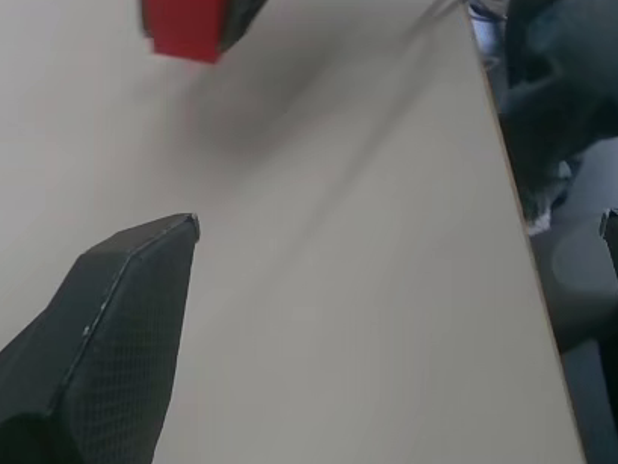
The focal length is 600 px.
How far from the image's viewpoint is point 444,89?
0.308 metres

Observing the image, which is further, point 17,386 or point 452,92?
point 452,92

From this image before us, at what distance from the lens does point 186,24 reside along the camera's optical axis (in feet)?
0.775

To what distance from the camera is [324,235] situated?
253mm

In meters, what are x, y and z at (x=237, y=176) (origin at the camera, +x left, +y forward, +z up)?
(0.032, 0.268, 0.025)

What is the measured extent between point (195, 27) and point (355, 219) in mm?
103

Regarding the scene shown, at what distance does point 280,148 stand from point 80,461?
22.6cm

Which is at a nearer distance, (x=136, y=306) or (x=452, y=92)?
(x=136, y=306)

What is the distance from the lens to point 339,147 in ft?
0.920

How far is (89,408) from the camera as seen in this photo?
63 mm

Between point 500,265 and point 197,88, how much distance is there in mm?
170

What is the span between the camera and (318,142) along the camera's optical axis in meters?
0.281

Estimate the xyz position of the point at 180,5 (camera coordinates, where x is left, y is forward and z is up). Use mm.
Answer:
(51, 231, 90)

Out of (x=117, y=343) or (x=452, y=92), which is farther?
(x=452, y=92)

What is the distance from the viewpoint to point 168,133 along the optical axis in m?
0.282

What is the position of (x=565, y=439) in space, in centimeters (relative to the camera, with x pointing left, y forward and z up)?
(-9.1, 21.1, -7.3)

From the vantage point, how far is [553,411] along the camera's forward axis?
0.216m

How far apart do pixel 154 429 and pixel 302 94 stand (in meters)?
0.238

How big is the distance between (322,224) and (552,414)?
0.115 meters

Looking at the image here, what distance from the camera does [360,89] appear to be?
30.4 centimetres
